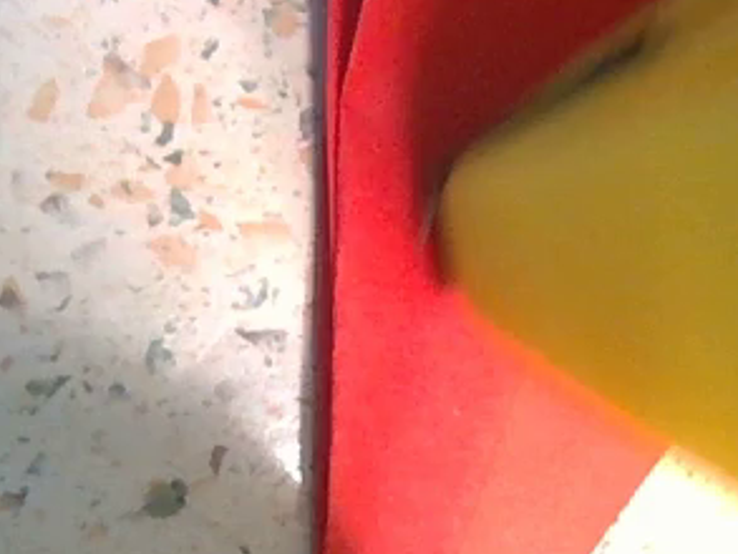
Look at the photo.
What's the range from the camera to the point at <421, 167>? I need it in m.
0.087 m.
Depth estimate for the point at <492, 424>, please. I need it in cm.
9.4 cm.
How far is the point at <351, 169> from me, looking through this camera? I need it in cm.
8.3 cm.
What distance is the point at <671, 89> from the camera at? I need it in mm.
66 mm.
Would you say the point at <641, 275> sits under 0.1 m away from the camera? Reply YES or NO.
YES.
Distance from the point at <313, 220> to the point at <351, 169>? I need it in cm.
0.5 cm.
